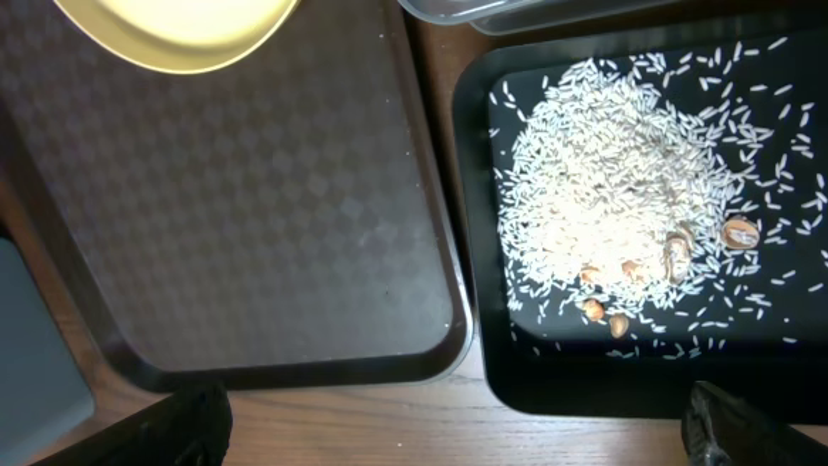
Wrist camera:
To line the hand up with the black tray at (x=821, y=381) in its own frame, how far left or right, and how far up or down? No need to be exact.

20 cm right, 9 cm down

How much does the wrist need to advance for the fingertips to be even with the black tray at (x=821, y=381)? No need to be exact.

12 cm

